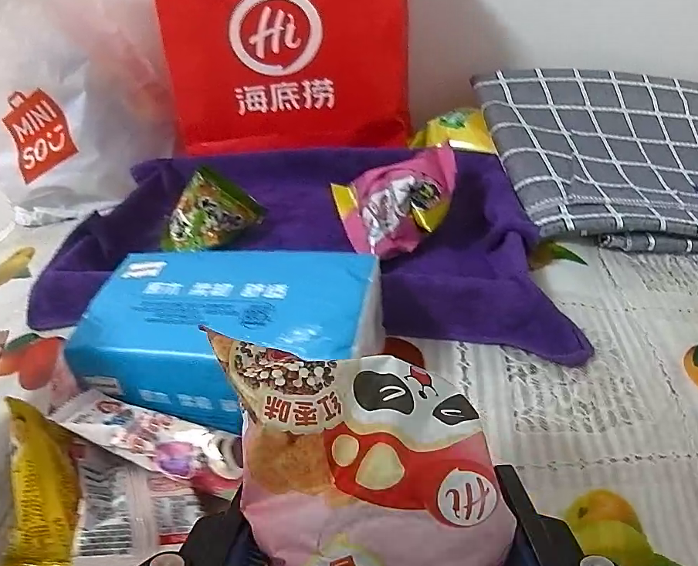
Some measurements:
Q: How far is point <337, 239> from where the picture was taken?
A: 14.3 in
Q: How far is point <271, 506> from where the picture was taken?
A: 3.1 in
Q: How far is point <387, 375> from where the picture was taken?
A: 3.8 in
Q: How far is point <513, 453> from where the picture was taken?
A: 8.0 in
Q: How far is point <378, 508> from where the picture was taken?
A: 3.0 in
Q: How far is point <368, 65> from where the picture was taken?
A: 15.4 in
